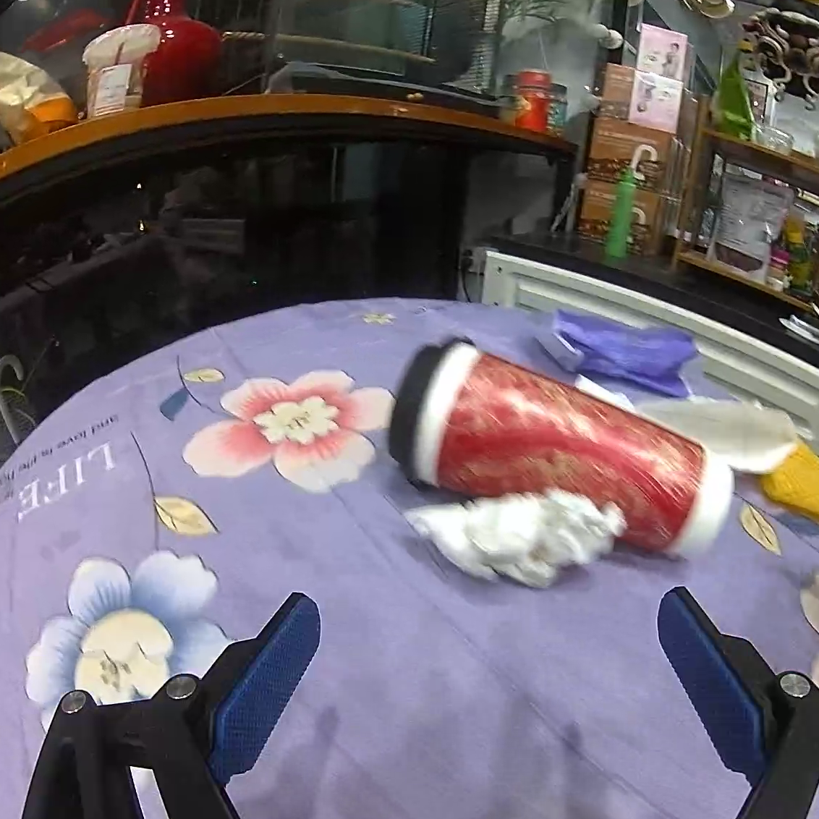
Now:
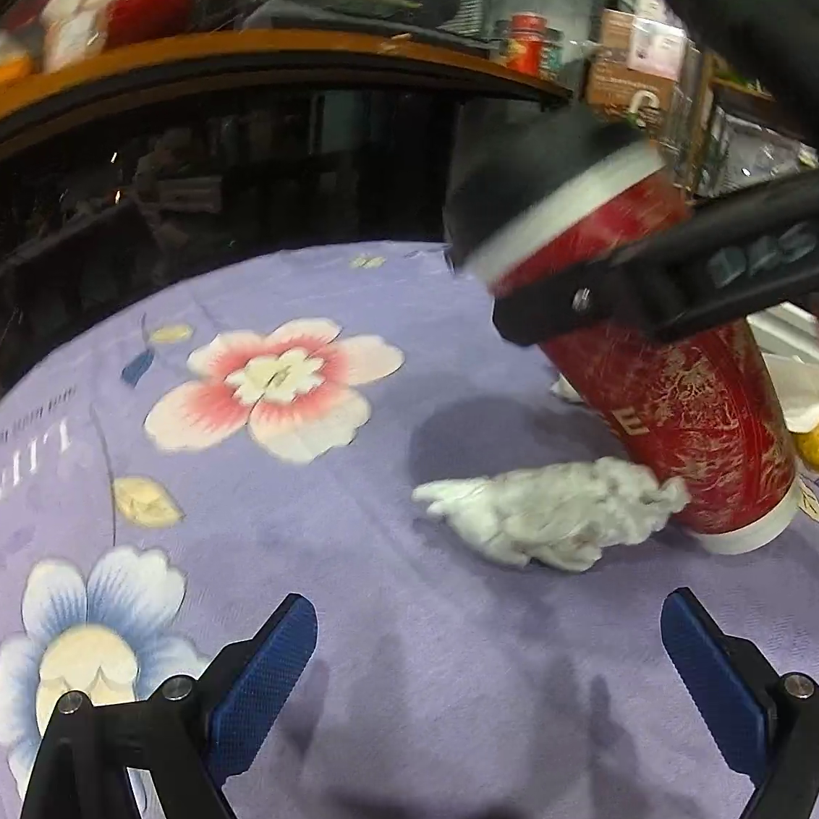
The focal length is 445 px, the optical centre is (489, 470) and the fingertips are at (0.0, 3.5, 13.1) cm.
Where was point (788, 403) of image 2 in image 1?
[749, 444]
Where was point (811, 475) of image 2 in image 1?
[771, 510]
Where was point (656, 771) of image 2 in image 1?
[636, 783]
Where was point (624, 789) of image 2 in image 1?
[606, 800]
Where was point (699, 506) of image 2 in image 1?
[637, 531]
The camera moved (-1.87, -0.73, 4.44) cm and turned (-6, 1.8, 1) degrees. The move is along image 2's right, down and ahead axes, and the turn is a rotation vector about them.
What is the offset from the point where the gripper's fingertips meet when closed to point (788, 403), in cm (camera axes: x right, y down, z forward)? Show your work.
Match in image 1: (749, 444)
Lens distortion: too large to triangulate
Estimated depth: about 25.0 cm
Right of the camera: about 20.4 cm
Down from the camera: about -4.6 cm
From the fingertips = (right, down, depth) - fingertips = (20.4, -4.6, 25.0) - (0.0, 3.5, 13.1) = (20.4, -8.1, 11.9) cm
Between the fingers? no
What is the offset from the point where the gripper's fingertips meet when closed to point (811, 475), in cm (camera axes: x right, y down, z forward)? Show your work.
Match in image 1: (771, 510)
Lens distortion: too large to triangulate
Estimated depth: about 25.1 cm
Right of the camera: about 22.5 cm
Down from the camera: about 0.4 cm
From the fingertips = (right, down, depth) - fingertips = (22.5, 0.4, 25.1) - (0.0, 3.5, 13.1) = (22.5, -3.1, 12.0) cm
Between the fingers? no
